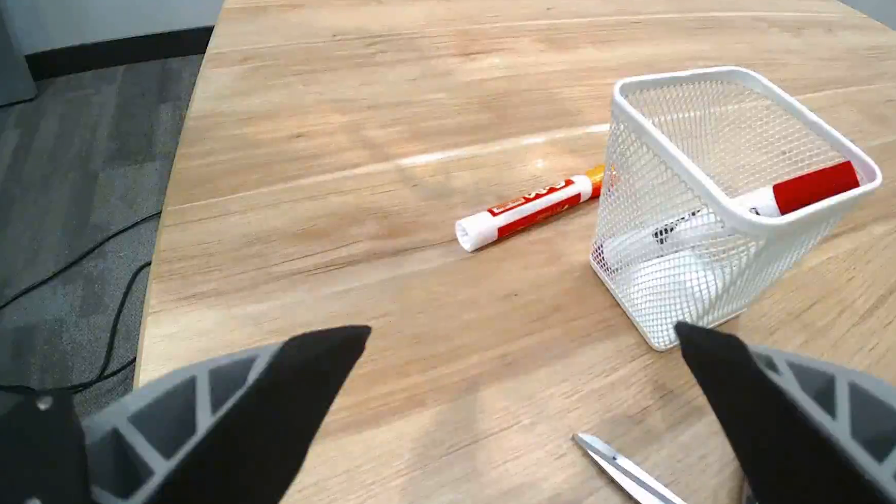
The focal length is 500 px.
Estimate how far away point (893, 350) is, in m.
0.272
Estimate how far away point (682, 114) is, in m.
0.250
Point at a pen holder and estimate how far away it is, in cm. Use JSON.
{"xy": [681, 249], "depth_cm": 20.4}
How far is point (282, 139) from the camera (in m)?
0.334
